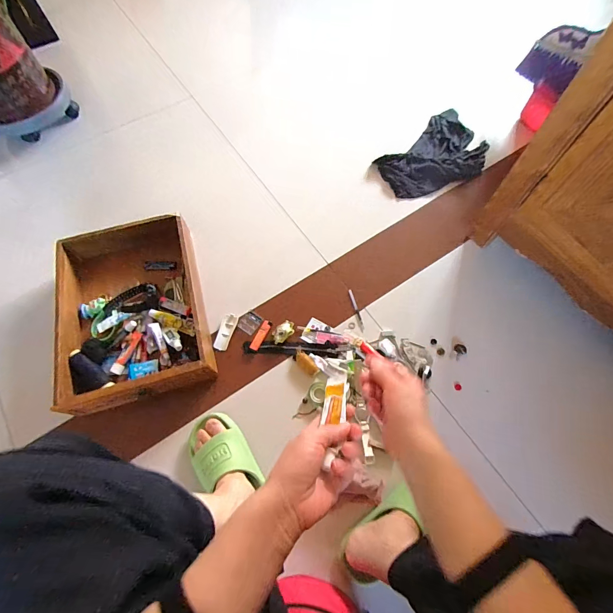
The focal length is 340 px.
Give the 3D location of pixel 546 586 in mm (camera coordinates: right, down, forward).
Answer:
(191, 223, 268)

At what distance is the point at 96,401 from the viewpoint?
2.181 ft

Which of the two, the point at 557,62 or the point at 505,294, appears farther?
the point at 557,62

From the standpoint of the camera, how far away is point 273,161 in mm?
1044

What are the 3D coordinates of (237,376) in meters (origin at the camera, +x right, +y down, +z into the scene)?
(-0.155, 0.156, 0.751)

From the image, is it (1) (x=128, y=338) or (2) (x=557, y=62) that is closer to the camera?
(1) (x=128, y=338)

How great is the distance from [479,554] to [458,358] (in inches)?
20.26

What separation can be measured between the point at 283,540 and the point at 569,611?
0.741 feet

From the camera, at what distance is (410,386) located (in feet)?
1.322

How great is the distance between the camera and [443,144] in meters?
1.009

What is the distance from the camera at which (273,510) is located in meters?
0.304

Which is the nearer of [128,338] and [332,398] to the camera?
[332,398]

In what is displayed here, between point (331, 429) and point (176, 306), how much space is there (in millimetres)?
540

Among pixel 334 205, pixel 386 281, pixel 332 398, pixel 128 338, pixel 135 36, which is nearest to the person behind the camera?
pixel 332 398

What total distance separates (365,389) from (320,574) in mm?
408

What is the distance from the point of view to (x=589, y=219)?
1.995 ft

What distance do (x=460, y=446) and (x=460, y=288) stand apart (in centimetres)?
35.3

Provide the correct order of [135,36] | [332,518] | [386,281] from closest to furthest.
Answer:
[332,518]
[386,281]
[135,36]

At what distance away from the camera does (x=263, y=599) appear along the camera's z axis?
0.941ft

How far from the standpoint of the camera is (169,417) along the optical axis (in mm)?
695

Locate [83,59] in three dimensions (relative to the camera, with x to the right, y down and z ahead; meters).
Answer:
(-0.744, -0.823, 1.123)

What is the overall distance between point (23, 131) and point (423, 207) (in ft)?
4.050

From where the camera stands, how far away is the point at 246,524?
29.5cm
